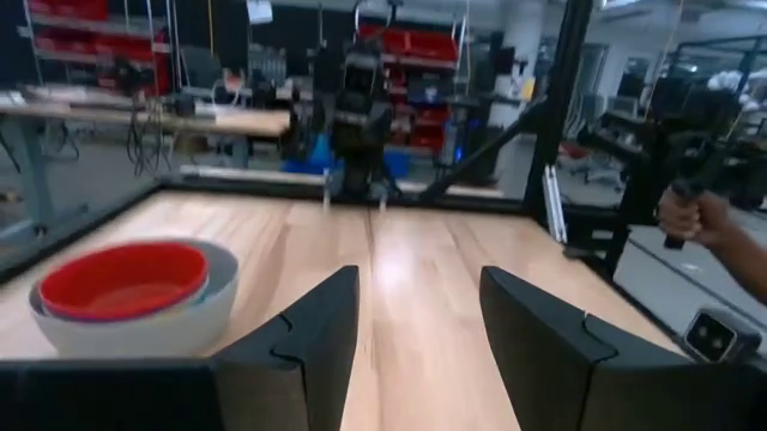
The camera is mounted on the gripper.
For the hand to aim right at the grey outer bowl @ (143, 323), up or down according to its camera?
Direction: down.
Which way must you shift to be aligned with the red bowl @ (124, 279): left or right?
From what I can see, left.
how far do the fingers have to go forward to get to the red bowl @ (124, 279)
Something like 22.6 cm.
What advance is still needed to bring the fingertips level with the grey outer bowl @ (143, 323)?
Something like 14.1 cm.
